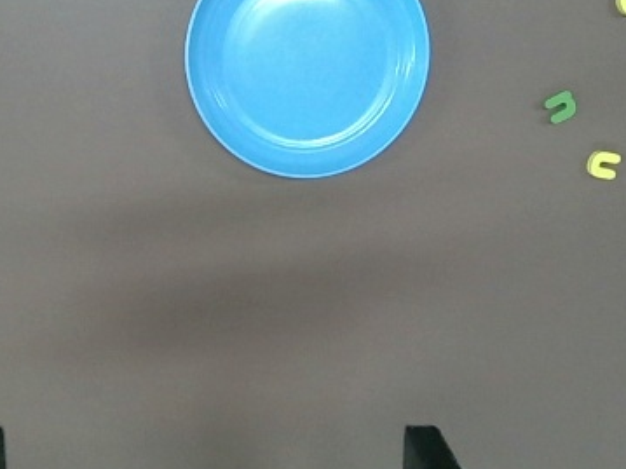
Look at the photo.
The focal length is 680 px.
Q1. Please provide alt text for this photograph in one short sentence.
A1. A blue plate and small green and yellow letter-shaped pieces rest on a plain grey-brown surface.

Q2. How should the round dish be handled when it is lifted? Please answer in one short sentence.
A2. Grasp the plate securely by its rim and keep it level while lifting.

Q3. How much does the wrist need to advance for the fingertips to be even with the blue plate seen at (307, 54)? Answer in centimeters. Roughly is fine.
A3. Looks like 41 cm.

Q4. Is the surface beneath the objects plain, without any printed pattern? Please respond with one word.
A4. Yes

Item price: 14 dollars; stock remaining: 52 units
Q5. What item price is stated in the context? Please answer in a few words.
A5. 14 dollars

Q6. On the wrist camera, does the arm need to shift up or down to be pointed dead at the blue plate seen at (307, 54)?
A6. Needs to go up.

